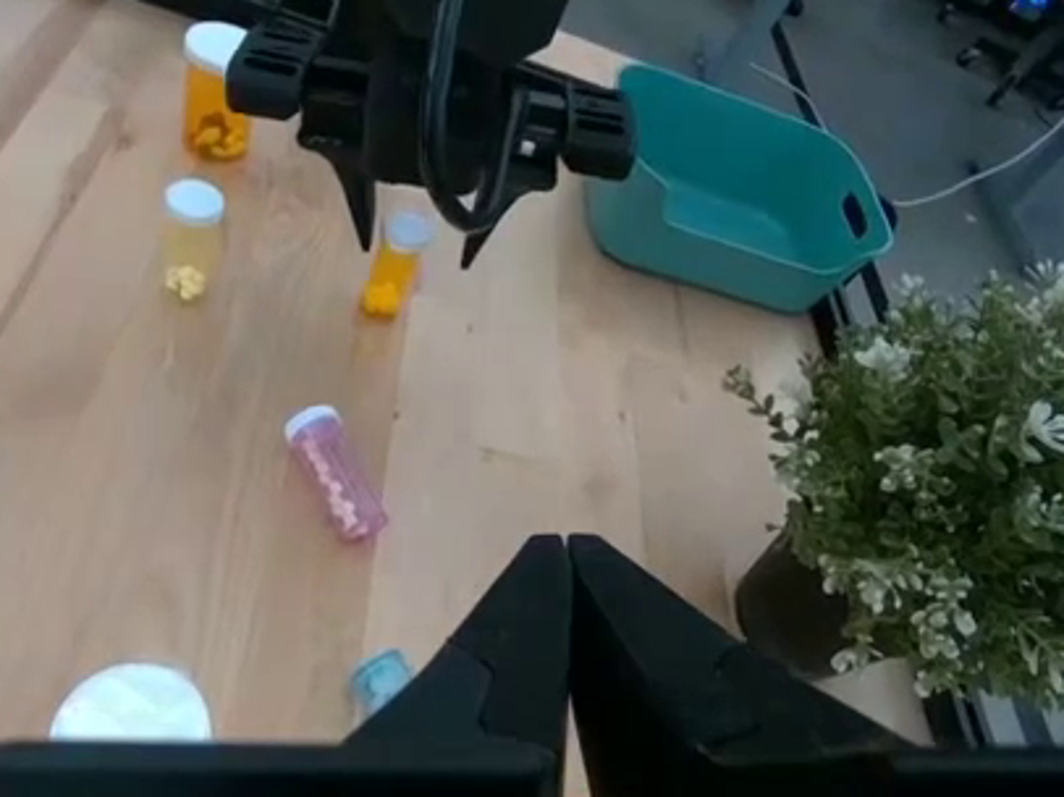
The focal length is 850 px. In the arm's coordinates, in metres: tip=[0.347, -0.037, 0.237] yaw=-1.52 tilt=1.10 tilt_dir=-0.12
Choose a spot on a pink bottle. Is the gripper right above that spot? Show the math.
Pink bottle: at (313, 431)
Going straight down, the gripper lands: below the image
Offset right in the image ≈ -0.017 m
Offset up in the image ≈ 0.194 m
Image right, in the arm's axes = (cos(yaw), sin(yaw)) = (cos(-1.52), sin(-1.52)) = (0.051, -0.999)
Image up, in the arm's axes = (-sin(yaw), cos(yaw)) = (0.999, 0.051)
Move = offset right · image right + offset up · image up = -0.017 · (0.051, -0.999) + 0.194 · (0.999, 0.051) = (0.193, 0.027) m
Target = tip + move = (0.347, -0.037) + (0.193, 0.027) = (0.540, -0.010) m
Distance to move = √(0.193² + 0.027²) = 0.195 m
Lined up (within 0.02 m)? 0.195 ≥ 0.02, so no
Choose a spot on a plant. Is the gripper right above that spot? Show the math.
Plant: at (1036, 533)
Going straight down, the gripper lands: below the image
Offset right in the image ≈ 0.213 m
Offset up in the image ≈ 0.099 m
Image right, in the arm's axes = (cos(yaw), sin(yaw)) = (cos(-1.52), sin(-1.52)) = (0.051, -0.999)
Image up, in the arm's axes = (-sin(yaw), cos(yaw)) = (0.999, 0.051)
Move = offset right · image right + offset up · image up = 0.213 · (0.051, -0.999) + 0.099 · (0.999, 0.051) = (0.110, -0.208) m
Target = tip + move = (0.347, -0.037) + (0.110, -0.208) = (0.457, -0.245) m
Distance to move = √(0.110² + (-0.208)²) = 0.235 m
Lined up (within 0.02 m)? 0.235 ≥ 0.02, so no
